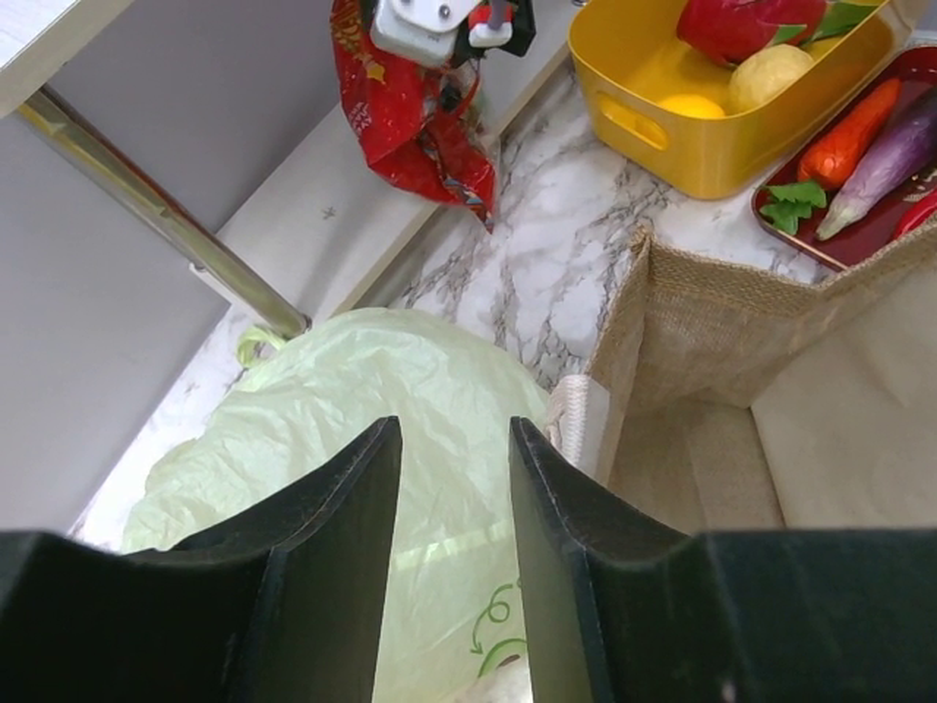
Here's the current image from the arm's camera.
How far from the tips of my gripper is the pale green plastic bag at [372, 365]? Say it as you would aloud.
Twenty-six centimetres.
